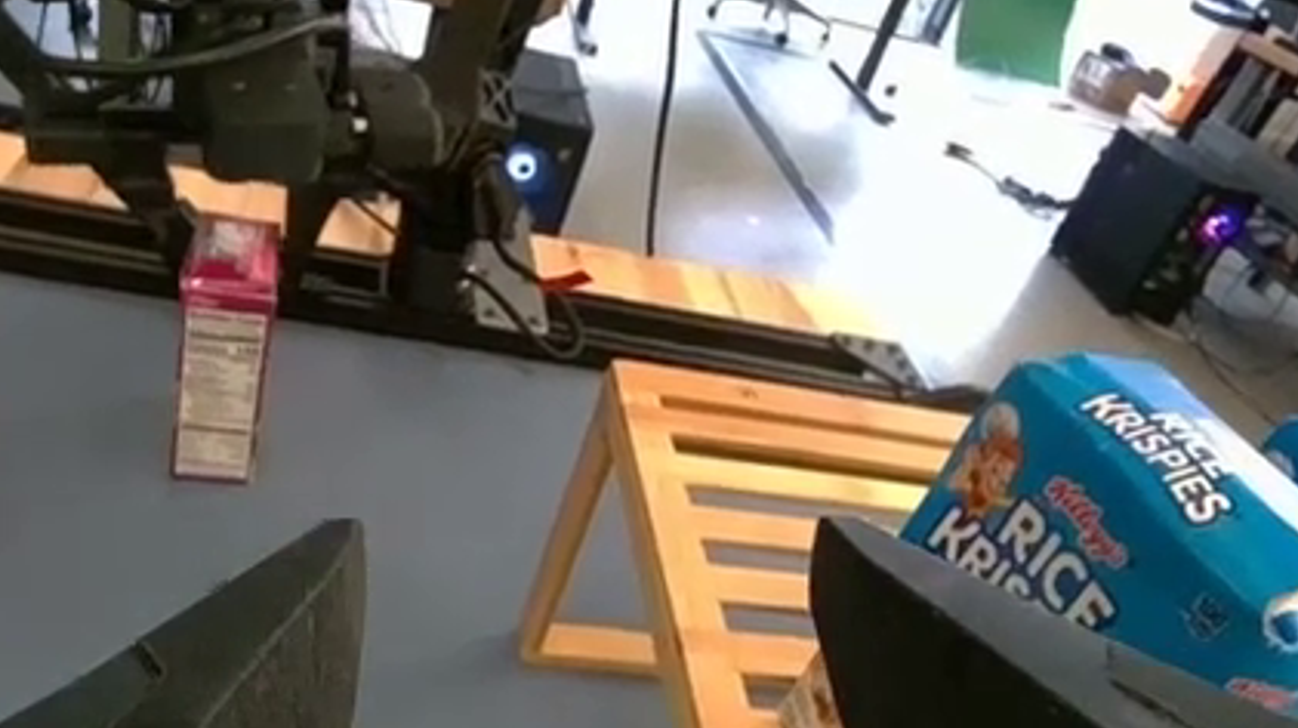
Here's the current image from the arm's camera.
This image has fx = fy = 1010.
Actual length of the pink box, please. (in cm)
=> 13.4cm.
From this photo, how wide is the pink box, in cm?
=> 4.1cm.
